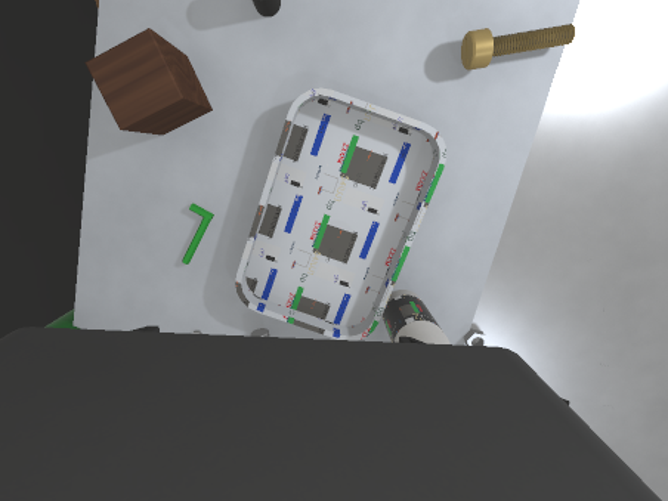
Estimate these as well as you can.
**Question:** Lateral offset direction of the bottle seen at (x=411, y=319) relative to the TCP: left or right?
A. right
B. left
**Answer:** A.

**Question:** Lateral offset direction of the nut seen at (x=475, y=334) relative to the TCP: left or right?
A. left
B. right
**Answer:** B.

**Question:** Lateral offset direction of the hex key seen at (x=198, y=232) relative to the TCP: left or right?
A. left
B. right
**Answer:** A.

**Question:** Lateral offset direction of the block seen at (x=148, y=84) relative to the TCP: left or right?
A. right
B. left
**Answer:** B.

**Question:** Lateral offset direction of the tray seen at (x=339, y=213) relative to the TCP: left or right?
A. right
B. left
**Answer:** A.

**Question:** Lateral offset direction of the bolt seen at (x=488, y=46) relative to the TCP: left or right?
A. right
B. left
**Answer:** A.

